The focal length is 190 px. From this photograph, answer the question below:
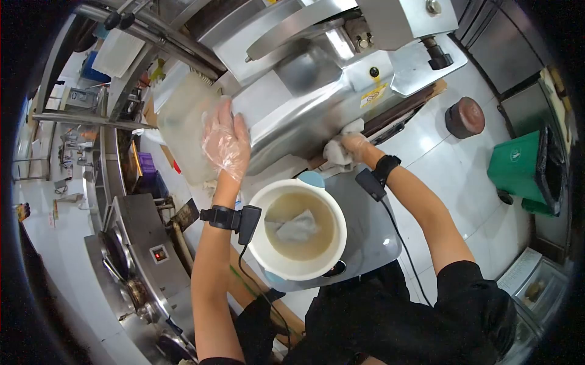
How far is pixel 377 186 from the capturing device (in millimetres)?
362

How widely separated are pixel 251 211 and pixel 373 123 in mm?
470

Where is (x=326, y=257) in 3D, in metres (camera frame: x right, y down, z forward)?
(0.071, 0.169, 0.432)

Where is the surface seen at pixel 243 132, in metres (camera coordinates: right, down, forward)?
(-0.093, -0.097, 0.305)

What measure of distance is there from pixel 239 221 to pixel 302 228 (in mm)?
206

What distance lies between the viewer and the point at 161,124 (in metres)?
0.651

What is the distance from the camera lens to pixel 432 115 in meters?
1.035

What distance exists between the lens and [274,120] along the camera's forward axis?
0.313 meters

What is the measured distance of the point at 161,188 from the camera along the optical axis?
171.2 centimetres

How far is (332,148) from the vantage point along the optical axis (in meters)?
0.454

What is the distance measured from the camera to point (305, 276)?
0.432m

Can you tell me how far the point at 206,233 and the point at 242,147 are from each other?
0.157 metres

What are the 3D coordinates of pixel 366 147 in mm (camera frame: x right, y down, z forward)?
(151, -89, 382)

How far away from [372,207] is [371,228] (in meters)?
0.059

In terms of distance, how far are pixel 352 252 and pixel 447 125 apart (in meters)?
1.276

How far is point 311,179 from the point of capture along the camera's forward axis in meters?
0.422

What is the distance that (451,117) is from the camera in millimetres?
964
